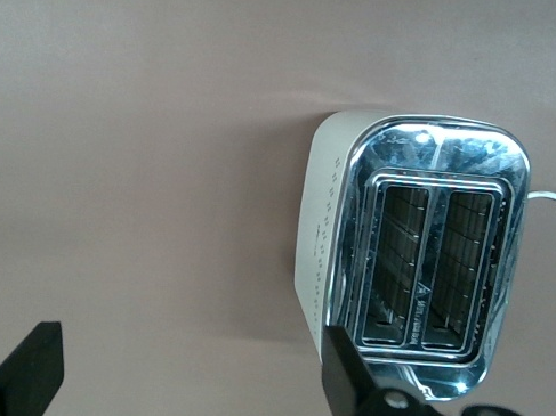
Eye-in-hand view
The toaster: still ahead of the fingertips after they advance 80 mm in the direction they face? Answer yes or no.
yes
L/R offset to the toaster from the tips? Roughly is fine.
right 171 mm
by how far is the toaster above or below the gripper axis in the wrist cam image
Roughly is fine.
up 14 mm
